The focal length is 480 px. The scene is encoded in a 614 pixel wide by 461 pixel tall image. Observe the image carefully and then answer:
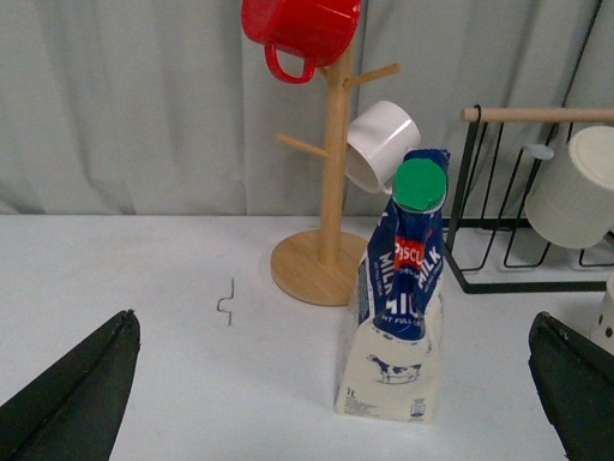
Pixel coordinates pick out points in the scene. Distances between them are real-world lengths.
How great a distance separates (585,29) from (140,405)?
0.560 metres

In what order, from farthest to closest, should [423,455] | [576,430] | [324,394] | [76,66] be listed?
[76,66], [324,394], [423,455], [576,430]

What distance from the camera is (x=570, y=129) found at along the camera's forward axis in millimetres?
525

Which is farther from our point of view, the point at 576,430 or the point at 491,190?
the point at 491,190

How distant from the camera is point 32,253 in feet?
1.761

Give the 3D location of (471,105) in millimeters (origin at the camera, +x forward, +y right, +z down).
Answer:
(539, 184, -140)

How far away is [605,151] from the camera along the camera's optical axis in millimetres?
430

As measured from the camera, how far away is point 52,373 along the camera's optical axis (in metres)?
0.076

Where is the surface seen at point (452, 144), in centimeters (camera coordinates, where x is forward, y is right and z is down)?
(56.3, 16.9, -10.0)

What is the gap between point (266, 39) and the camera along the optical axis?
353 millimetres

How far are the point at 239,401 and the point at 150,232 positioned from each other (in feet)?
0.900

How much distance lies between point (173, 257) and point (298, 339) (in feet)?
0.612

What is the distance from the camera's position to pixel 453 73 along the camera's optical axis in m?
0.500

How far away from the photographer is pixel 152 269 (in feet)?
1.712

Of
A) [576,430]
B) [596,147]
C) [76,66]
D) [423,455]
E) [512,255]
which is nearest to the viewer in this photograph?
[576,430]

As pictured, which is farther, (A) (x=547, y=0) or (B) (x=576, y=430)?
(A) (x=547, y=0)

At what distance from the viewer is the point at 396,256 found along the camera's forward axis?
11.45 inches

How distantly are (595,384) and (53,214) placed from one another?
0.645 m

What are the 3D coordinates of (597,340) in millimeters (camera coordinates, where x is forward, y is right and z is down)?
(399, 235, 88)

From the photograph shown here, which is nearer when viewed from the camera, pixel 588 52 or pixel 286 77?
pixel 286 77

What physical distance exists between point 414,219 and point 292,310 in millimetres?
224

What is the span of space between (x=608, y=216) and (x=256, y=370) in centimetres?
34.2

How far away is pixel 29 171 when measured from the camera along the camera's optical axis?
54.9cm
